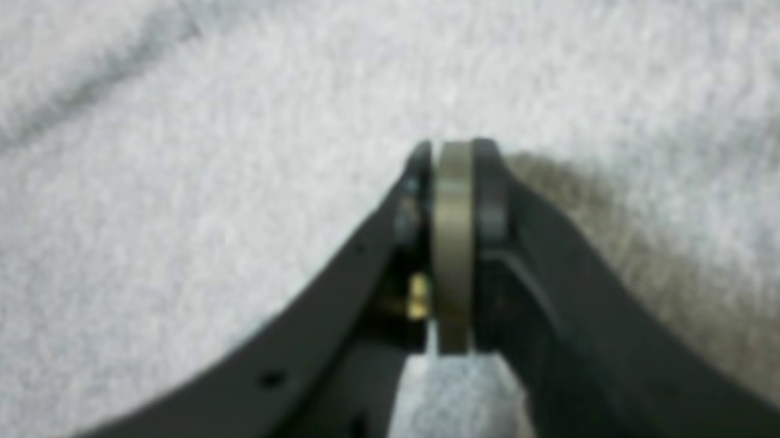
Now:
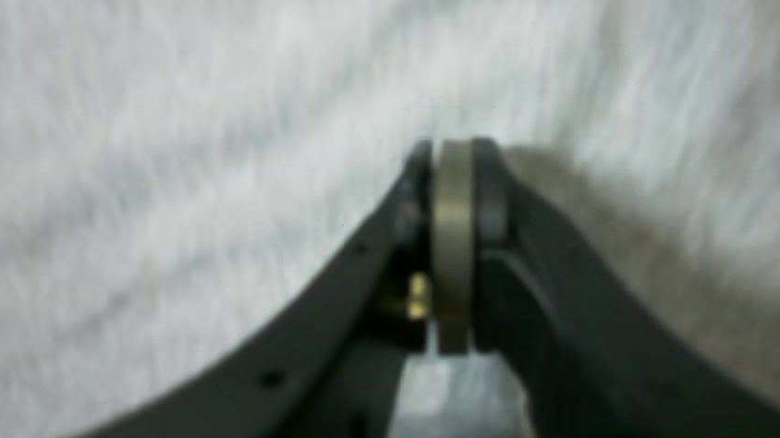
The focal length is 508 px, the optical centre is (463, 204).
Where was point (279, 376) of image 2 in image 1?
on the gripper
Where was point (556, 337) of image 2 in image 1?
on the gripper
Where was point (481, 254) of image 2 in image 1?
on the gripper
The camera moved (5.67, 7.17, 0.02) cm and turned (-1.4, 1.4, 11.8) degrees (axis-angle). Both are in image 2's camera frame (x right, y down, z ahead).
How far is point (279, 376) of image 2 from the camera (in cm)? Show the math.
In image 1: it moves with the camera, so can't triangulate
Depth by eye ≈ 6.0 cm
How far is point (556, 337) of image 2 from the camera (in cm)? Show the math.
In image 1: it moves with the camera, so can't triangulate
Depth by eye ≈ 7.0 cm
